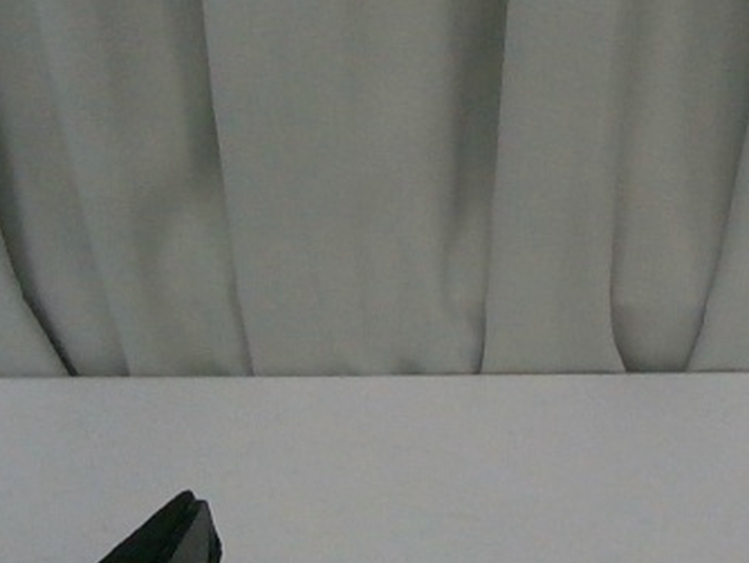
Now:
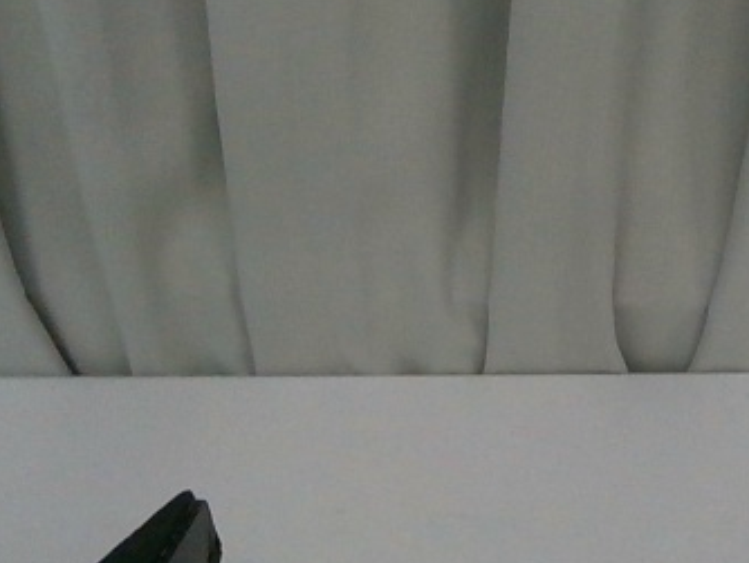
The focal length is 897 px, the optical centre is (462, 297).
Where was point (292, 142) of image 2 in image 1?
[289, 143]
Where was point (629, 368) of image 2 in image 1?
[626, 368]
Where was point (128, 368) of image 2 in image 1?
[126, 369]
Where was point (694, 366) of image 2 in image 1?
[691, 366]
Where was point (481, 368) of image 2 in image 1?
[478, 368]
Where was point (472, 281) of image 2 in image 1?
[469, 281]
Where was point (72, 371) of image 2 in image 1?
[70, 372]
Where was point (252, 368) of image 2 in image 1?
[250, 369]
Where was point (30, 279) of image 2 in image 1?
[28, 280]
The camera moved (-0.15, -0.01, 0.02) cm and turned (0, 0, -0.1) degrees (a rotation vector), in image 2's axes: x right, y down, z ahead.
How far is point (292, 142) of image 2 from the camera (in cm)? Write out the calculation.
Match in image 1: (289, 143)
Lens distortion: small
Without the rotation = (289, 143) rotated by (0, 0, 0.1) degrees = (289, 143)
Shift in x = 289 − 292 = -3 px, too small to triangulate
Depth ≈ 45.9 cm
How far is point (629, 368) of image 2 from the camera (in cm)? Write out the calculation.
Match in image 1: (626, 368)
Lens distortion: small
Without the rotation = (626, 368) rotated by (0, 0, 0.1) degrees = (626, 368)
Shift in x = 626 − 629 = -3 px, too small to triangulate
Depth ≈ 58.9 cm
